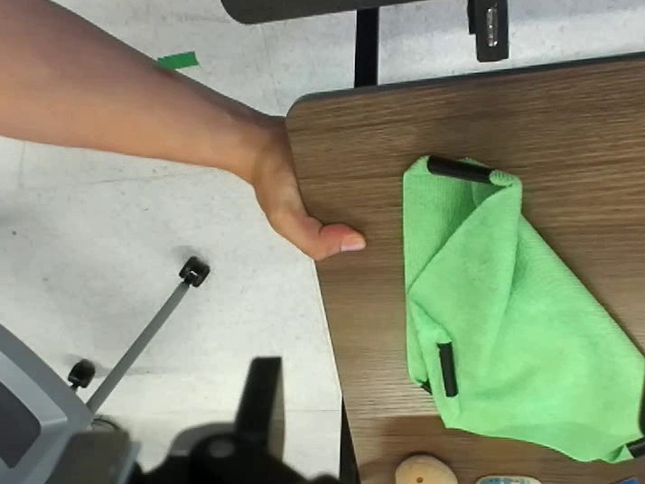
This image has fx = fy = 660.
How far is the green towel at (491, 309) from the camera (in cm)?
49.2
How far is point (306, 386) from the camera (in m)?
1.64
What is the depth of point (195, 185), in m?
1.37
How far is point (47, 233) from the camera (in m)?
1.51
